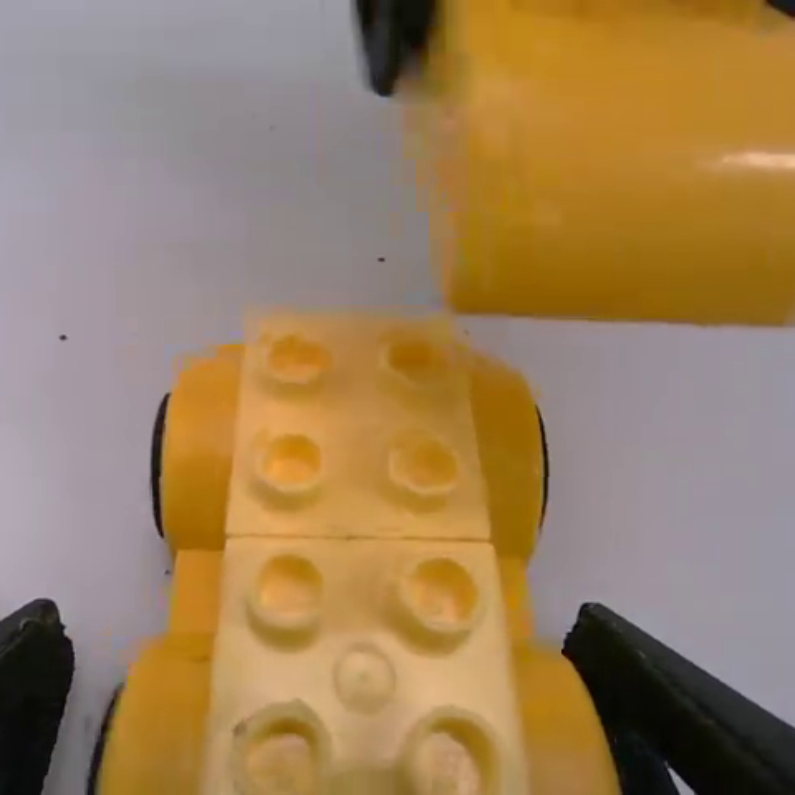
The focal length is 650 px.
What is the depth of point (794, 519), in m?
0.122
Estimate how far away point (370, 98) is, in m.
0.210
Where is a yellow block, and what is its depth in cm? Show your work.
Position in the image: (365, 669)
Edge pixels: (214, 665), (510, 665)
Apparent size = 510 − 214 = 296 px
True size ≈ 3.2 cm
Depth = focal length × true size ÷ apparent size = 650 × 3.2 ÷ 296 = 7.0 cm
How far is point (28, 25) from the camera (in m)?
0.240
